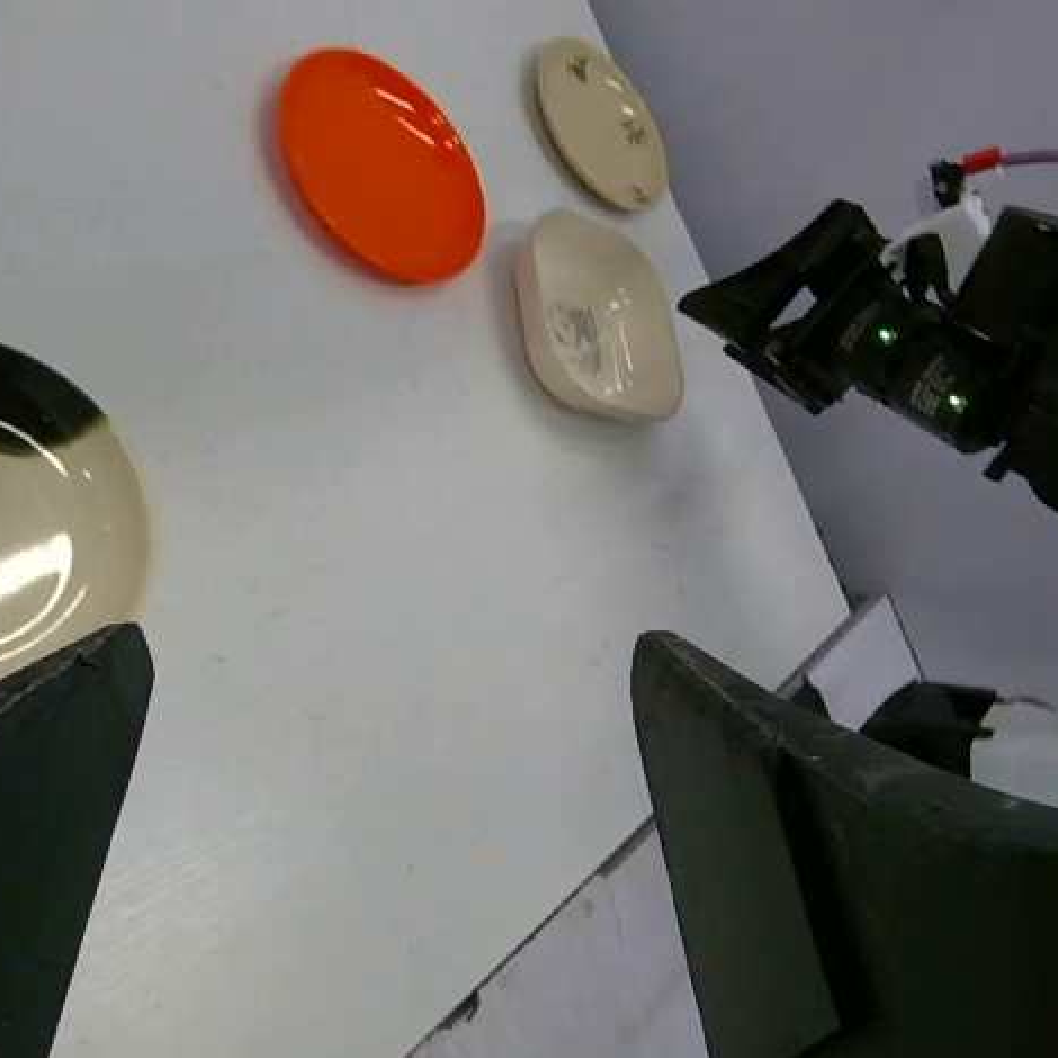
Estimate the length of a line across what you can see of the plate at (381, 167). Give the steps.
True span ≈ 14.8 cm
Opposite edges: (290, 75), (473, 258)
Span in pixels = sqrt((473 - 290)^2 + (258 - 75)^2) = 259 px
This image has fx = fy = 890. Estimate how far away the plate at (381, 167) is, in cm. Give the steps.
Distance = focal length * true span / span in pixels = 890 * 14.8 / 259 = 50.9 cm
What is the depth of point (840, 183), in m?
0.731
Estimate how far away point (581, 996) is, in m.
0.473
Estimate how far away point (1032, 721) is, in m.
0.506
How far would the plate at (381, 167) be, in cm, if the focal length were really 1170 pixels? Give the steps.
Distance = focal length * true span / span in pixels = 1170 * 14.8 / 259 = 66.9 cm
